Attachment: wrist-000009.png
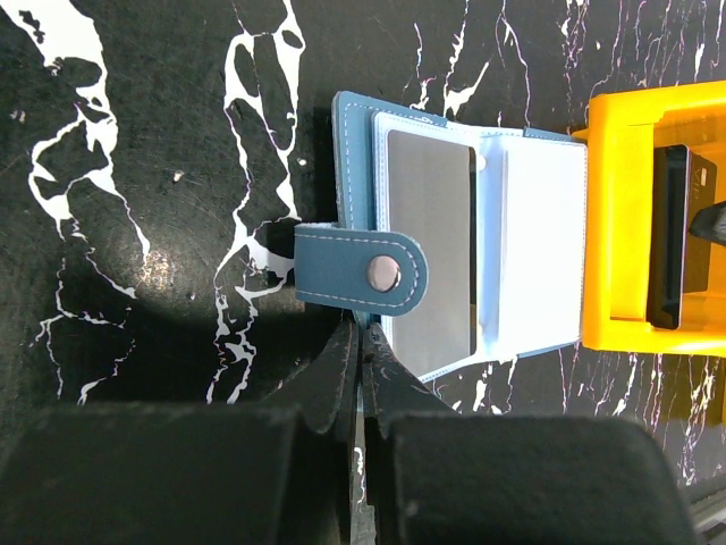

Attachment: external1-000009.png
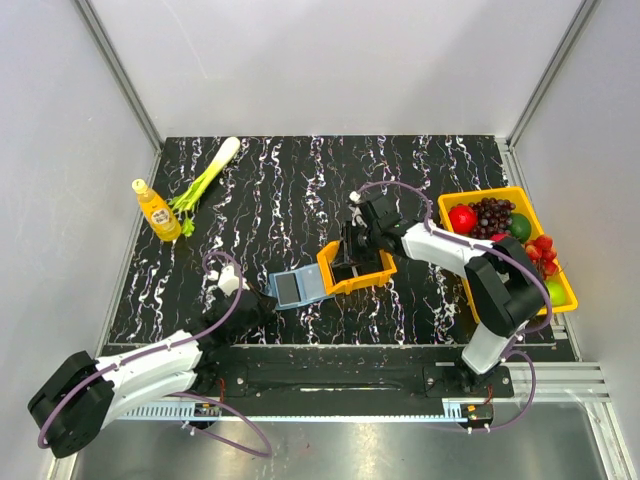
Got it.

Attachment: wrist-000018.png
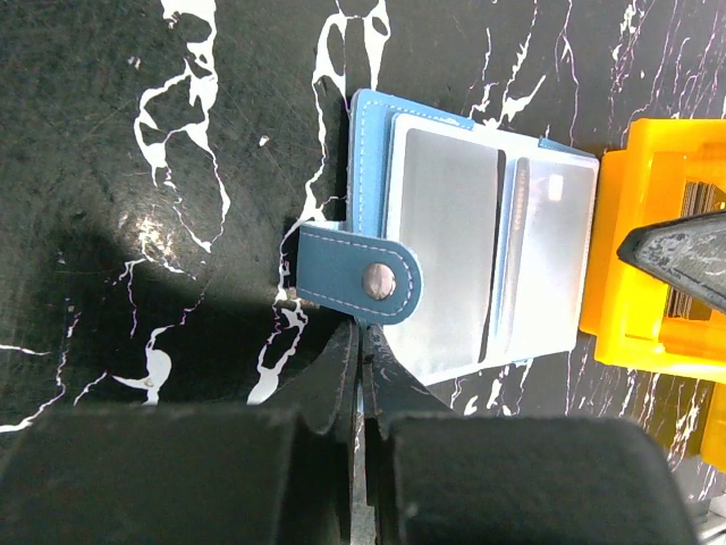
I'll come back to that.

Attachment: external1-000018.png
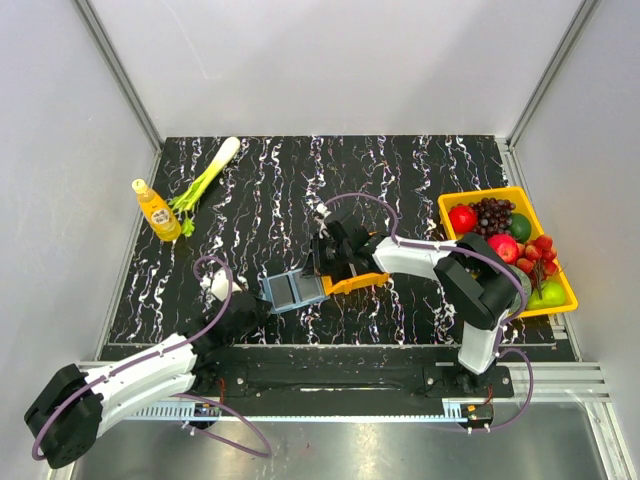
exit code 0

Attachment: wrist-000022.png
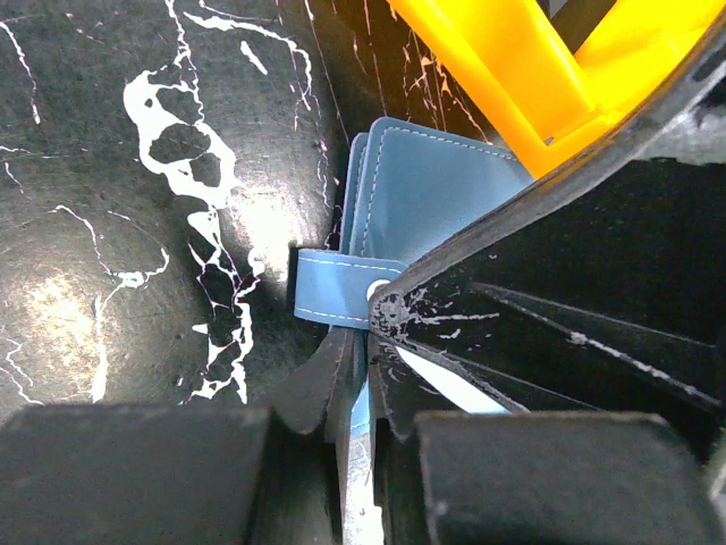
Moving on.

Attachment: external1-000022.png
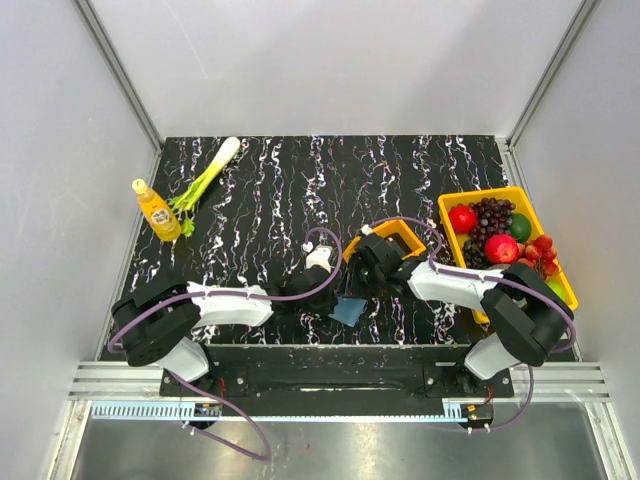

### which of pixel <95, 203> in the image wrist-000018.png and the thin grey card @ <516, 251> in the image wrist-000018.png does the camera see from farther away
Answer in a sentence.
My answer is the thin grey card @ <516, 251> in the image wrist-000018.png.

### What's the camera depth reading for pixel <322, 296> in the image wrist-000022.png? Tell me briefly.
Maybe 0.138 meters.

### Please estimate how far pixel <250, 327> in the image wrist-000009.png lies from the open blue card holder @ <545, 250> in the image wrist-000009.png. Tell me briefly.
Somewhere around 0.134 meters.

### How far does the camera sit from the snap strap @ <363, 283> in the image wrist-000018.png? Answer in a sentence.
The snap strap @ <363, 283> in the image wrist-000018.png sits about 0.118 meters away.

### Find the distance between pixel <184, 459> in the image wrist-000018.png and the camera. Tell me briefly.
Looks like 0.032 meters.

